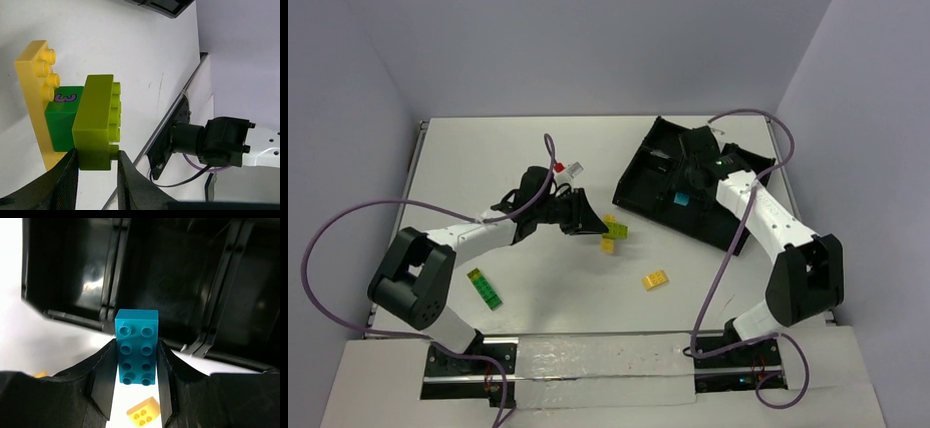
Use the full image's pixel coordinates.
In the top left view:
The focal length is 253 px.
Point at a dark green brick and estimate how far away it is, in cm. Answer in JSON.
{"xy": [62, 119], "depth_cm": 14.2}
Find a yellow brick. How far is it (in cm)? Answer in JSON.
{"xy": [38, 97], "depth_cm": 13.5}
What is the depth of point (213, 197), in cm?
97.6
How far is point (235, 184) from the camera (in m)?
1.041
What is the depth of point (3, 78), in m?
0.216
